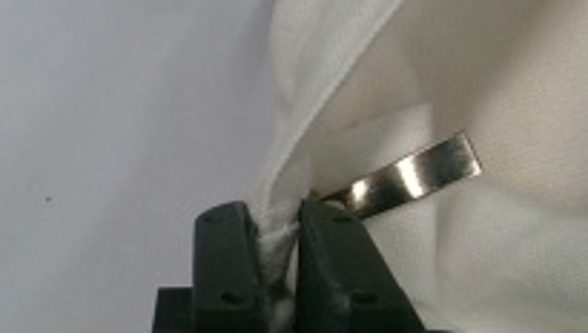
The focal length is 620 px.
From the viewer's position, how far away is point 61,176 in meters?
0.199

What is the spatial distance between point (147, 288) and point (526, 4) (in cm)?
12.3

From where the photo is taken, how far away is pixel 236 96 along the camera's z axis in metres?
0.201

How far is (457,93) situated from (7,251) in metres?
0.145

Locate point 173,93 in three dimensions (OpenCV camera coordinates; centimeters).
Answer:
(-4.0, -2.4, 20.5)

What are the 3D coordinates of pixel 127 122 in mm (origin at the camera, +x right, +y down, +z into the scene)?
(-56, -15, 203)

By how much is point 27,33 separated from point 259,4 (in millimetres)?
86

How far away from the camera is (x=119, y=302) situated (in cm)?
18.2

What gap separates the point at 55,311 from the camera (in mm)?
184

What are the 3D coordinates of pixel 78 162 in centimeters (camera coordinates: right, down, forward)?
(-7.2, -0.2, 20.0)

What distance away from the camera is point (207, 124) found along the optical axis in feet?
0.653

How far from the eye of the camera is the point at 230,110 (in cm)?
20.0

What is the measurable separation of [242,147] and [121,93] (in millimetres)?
48

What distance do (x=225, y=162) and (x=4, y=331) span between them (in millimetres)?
89

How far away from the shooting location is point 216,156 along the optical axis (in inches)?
7.67

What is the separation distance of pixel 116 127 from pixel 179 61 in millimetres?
31

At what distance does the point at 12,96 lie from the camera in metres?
0.212

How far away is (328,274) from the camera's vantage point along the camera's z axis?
84 mm
